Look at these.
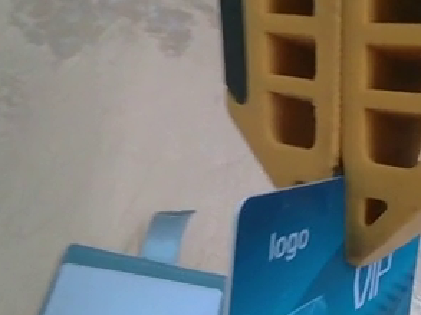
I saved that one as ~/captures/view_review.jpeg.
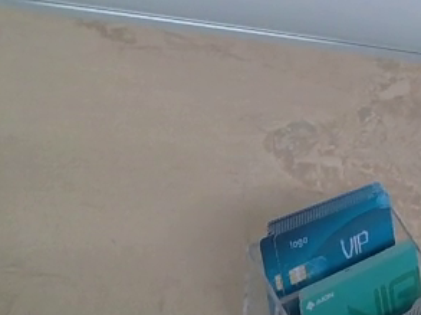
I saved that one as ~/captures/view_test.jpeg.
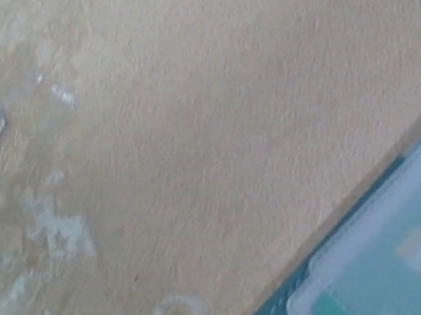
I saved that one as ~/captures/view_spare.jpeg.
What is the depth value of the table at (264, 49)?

16.0 cm

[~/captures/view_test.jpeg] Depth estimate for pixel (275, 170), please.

43.2 cm

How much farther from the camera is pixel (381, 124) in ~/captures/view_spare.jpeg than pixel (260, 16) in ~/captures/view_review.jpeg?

3.8 cm

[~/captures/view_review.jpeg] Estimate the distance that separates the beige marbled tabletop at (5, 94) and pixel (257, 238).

38.5 cm

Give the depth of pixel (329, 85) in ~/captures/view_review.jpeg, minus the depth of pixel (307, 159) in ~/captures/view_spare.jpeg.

-4.8 cm

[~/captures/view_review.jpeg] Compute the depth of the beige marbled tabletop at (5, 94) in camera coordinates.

42.9 cm

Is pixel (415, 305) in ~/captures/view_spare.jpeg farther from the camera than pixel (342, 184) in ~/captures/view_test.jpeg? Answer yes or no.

no

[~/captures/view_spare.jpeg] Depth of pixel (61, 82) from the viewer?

18.4 cm

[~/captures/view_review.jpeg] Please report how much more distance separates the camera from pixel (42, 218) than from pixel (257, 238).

28.7 cm

